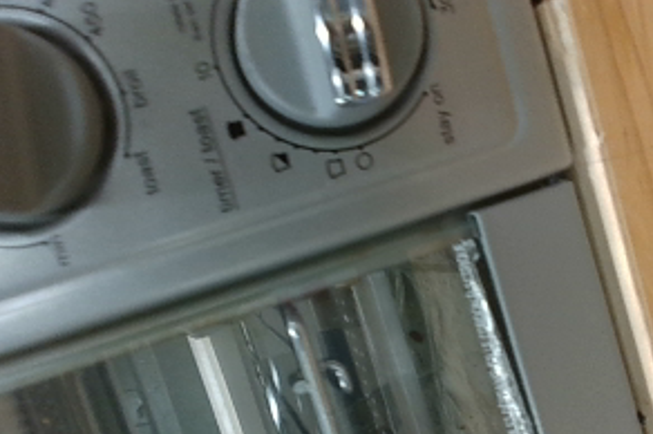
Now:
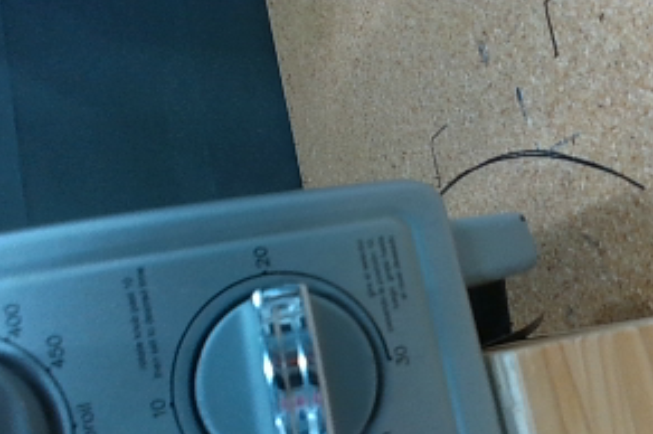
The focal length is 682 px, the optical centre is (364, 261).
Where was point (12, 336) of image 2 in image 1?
[46, 7]
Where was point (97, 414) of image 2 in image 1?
[144, 81]
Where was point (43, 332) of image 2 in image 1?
[76, 0]
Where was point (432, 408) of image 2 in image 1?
[480, 57]
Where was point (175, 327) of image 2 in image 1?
out of view
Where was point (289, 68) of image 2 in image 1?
out of view
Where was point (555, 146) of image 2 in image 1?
out of view
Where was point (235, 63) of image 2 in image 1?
out of view
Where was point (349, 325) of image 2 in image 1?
out of view
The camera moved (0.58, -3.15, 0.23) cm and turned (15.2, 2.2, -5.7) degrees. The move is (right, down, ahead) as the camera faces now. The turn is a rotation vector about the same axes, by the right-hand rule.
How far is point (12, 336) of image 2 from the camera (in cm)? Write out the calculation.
Same point in image 1: (46, 7)
Lens distortion: small
With the camera's turn undone = (46, 7) rotated by (-15.2, -2.2, 5.7) degrees = (53, 166)
Shift in y = 166 − 336 = -170 px
Pixels from centre = 166 − 261 = -95 px
Depth = (focal length × move down − pixels from centre × move ahead) / shift = (682 × (-3.15) − (-95) × 0.23) / (-170) = (-2148.3 − (-21.85)) / (-170) = -2126.45 / (-170) = 12.5 cm
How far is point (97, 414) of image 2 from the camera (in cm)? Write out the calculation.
Same point in image 1: (144, 81)
Lens distortion: small
With the camera's turn undone = (144, 81) rotated by (-15.2, -2.2, 5.7) degrees = (133, 243)
Shift in y = 243 − 414 = -171 px
Pixels from centre = 243 − 261 = -18 px
Depth = (focal length × move down − pixels from centre × move ahead) / shift = (682 × (-3.15) − (-18) × 0.23) / (-171) = (-2148.3 − (-4.14)) / (-171) = -2144.16 / (-171) = 12.5 cm
